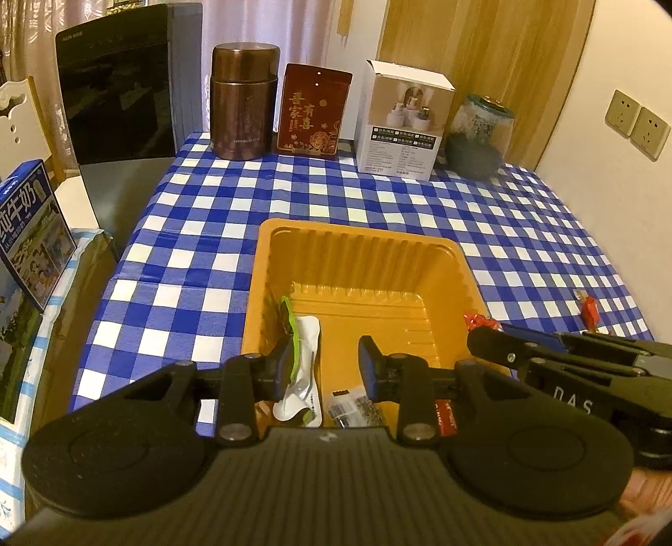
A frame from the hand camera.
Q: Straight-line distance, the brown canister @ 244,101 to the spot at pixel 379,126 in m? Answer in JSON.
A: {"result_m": 0.223}
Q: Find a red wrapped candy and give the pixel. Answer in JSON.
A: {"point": [480, 323]}
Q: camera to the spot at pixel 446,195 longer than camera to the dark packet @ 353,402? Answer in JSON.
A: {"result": true}
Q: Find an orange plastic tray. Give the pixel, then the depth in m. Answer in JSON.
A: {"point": [458, 268], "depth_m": 0.310}
